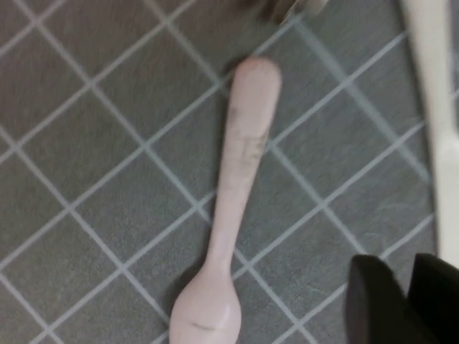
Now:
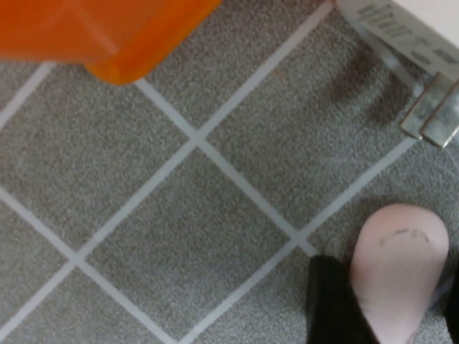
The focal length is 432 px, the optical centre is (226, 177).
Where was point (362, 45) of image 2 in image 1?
out of view
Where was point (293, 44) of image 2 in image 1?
out of view
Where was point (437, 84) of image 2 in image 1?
out of view
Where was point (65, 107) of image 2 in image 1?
out of view
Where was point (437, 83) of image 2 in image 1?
out of view
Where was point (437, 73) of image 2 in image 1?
out of view
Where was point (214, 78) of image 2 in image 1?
out of view
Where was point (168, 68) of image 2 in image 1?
out of view
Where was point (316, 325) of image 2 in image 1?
on the gripper
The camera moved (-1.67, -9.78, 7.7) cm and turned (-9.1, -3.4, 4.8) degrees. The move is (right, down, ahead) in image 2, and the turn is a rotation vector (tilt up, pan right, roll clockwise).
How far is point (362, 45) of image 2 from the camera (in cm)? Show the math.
Same point in image 1: out of view, so can't triangulate
Depth by eye ≈ 10.9 cm
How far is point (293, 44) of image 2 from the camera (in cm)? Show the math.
Same point in image 1: out of view, so can't triangulate
Depth by eye ≈ 11.0 cm
